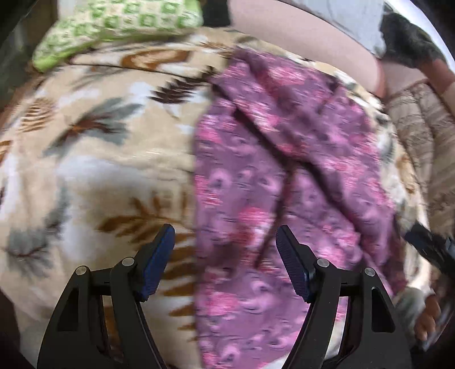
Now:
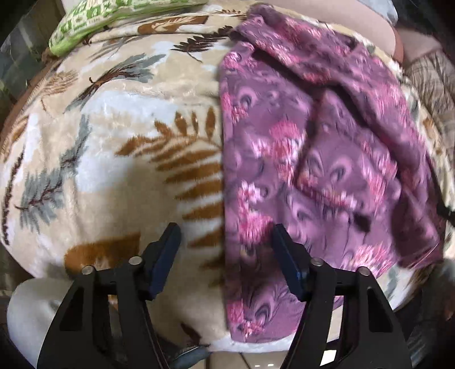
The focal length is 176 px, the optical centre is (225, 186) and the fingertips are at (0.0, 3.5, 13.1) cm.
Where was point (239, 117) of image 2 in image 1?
[210, 205]
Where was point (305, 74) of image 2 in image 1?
[280, 146]
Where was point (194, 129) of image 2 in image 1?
[169, 210]
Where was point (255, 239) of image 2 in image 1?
[220, 312]
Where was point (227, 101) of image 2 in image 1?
[200, 184]
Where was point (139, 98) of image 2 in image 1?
[115, 168]
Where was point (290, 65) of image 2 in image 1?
[266, 133]
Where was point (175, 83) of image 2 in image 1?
[149, 151]
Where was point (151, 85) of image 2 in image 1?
[126, 154]
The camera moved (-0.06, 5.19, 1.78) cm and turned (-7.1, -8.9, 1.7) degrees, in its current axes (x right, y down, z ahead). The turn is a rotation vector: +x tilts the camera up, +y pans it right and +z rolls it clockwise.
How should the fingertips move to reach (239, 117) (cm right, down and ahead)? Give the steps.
In image 1: (210, 205)
Lens distortion: too large to triangulate
Estimated depth ≈ 13.6 cm
Right of the camera ≈ 1.2 cm
Down from the camera ≈ -5.7 cm
From the fingertips = (right, down, depth) - fingertips = (1.2, -5.7, 13.6) - (0.0, 3.5, 13.1) = (1.2, -9.2, 0.5) cm
Between the fingers? no
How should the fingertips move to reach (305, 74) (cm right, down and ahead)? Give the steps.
In image 1: (280, 146)
Lens distortion: too large to triangulate
Estimated depth ≈ 14.3 cm
Right of the camera ≈ 8.5 cm
Down from the camera ≈ -11.8 cm
From the fingertips = (right, down, depth) - fingertips = (8.5, -11.8, 14.3) - (0.0, 3.5, 13.1) = (8.5, -15.3, 1.2) cm
Between the fingers? no
